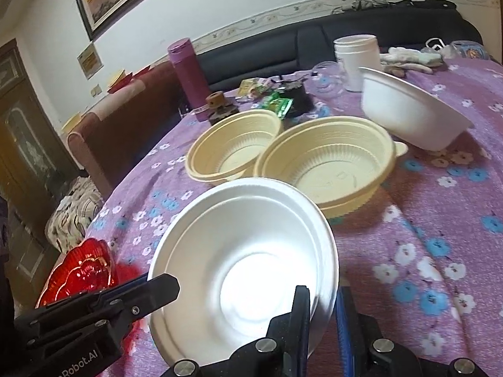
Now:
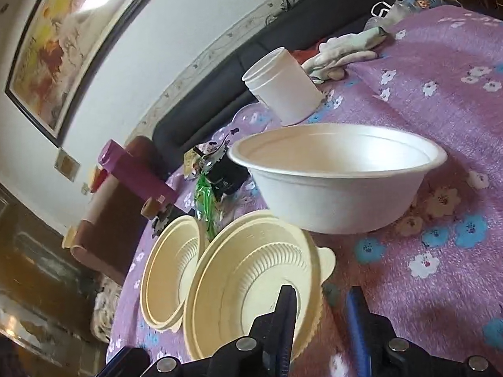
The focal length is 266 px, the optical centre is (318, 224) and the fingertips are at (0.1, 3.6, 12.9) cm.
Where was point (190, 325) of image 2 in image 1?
[260, 172]
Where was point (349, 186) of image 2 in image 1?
[435, 107]
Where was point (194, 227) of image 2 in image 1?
[270, 119]
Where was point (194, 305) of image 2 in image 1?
[266, 162]
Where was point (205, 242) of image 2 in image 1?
[282, 128]
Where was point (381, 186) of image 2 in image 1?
[448, 117]
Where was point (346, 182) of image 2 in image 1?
[435, 103]
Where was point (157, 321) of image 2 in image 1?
[202, 174]
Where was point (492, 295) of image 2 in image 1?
[487, 205]
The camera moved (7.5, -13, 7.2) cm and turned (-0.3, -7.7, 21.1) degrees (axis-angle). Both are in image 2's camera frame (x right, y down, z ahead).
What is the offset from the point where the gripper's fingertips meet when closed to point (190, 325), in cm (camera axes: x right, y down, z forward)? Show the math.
Same point in image 1: (260, 172)
Lens distortion: too large to triangulate
Depth ≈ 20.8 cm
Right of the camera ≈ -11.6 cm
Down from the camera ≈ 9.2 cm
Offset = (right, down, depth) − fingertips = (-11.6, 9.2, 20.8) − (0.1, 3.6, 12.9) = (-11.7, 5.6, 7.9) cm
Between the fingers? no
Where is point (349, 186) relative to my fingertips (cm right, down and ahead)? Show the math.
Same point in image 1: (435, 107)
Lens distortion: too large to triangulate
Depth ≈ 13.0 cm
Right of the camera = (x − centre x) × depth ÷ focal length = (349 − 318) × 13.0 ÷ 266 = 1.5 cm
Down from the camera = (y − centre y) × depth ÷ focal length = (186 − 224) × 13.0 ÷ 266 = -1.9 cm
Offset = (right, down, depth) − fingertips = (1.5, -1.9, 13.0) − (0.1, 3.6, 12.9) = (1.4, -5.5, 0.1) cm
Between the fingers? no
